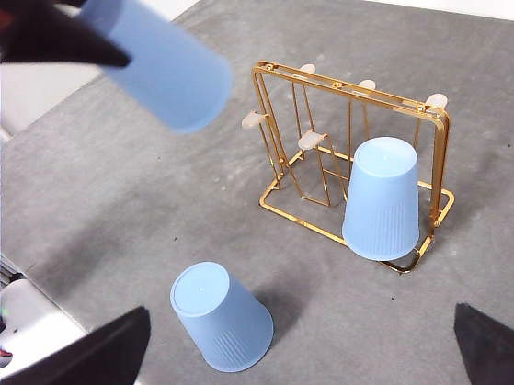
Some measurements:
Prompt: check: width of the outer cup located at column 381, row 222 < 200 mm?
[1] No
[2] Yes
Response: 2

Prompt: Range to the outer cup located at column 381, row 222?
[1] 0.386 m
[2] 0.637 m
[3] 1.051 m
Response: 1

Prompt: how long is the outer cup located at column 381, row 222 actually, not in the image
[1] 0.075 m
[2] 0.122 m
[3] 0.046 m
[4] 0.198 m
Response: 2

